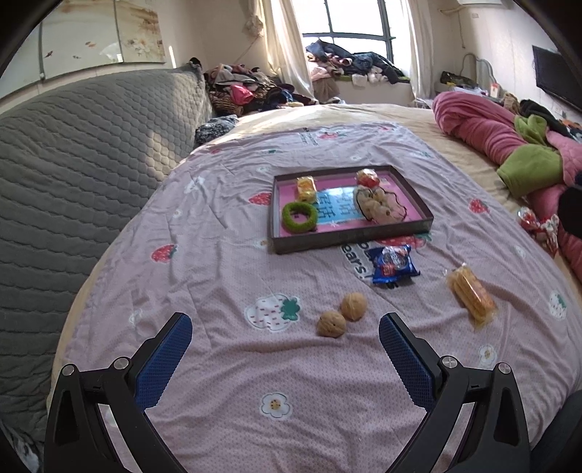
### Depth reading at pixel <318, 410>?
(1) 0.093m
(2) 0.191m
2

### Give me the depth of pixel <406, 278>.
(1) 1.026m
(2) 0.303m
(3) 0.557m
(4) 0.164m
2

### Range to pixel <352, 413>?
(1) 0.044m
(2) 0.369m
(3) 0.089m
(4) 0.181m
4

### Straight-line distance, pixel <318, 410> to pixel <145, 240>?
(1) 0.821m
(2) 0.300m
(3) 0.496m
3

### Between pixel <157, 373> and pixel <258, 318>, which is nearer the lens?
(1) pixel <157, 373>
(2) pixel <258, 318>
1

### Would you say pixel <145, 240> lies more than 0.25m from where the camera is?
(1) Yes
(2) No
1

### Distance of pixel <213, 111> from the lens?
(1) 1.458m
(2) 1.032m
1

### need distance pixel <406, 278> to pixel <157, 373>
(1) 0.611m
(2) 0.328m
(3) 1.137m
2

